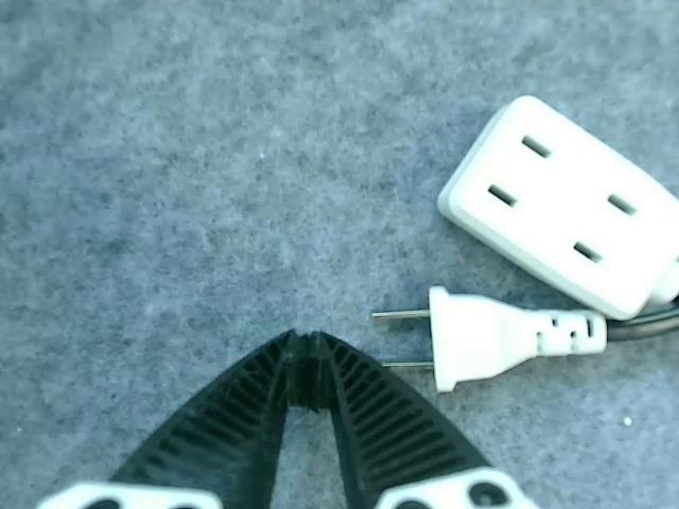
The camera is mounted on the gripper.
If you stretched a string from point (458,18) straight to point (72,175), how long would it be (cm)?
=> Approximately 10.4 cm.
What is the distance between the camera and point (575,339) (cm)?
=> Approximately 10.6 cm.
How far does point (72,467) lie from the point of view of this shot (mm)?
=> Approximately 125 mm.
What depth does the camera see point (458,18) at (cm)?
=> Approximately 11.7 cm.
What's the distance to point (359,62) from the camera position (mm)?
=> Approximately 119 mm.
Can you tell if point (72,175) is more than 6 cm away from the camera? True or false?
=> True.
